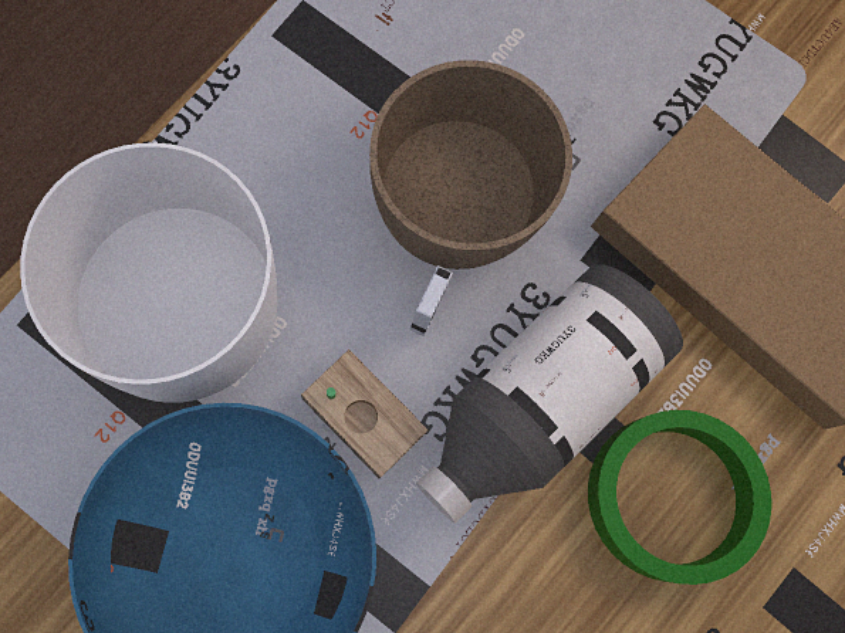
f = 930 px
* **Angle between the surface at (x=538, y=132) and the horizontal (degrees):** 84
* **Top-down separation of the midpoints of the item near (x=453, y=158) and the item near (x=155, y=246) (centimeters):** 18.5
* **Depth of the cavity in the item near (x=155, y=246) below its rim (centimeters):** 8.7
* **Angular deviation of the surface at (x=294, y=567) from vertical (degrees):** 90
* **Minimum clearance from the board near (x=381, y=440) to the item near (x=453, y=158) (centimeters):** 6.9
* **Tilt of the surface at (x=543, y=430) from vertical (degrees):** 72
